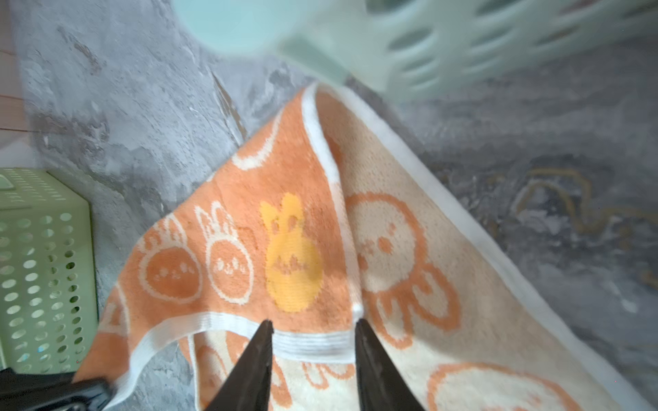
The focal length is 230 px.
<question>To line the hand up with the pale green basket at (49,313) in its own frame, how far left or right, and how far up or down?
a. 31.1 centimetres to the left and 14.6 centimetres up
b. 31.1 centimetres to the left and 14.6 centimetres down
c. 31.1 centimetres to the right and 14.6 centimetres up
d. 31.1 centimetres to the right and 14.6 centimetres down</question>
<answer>b. 31.1 centimetres to the left and 14.6 centimetres down</answer>
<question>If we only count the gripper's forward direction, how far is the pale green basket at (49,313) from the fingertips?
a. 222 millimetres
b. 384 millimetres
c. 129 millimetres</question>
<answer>c. 129 millimetres</answer>
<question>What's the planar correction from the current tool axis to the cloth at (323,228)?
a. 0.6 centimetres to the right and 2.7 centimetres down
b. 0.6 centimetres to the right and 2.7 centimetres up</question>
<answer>b. 0.6 centimetres to the right and 2.7 centimetres up</answer>
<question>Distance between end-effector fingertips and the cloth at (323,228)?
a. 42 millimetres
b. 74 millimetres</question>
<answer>a. 42 millimetres</answer>
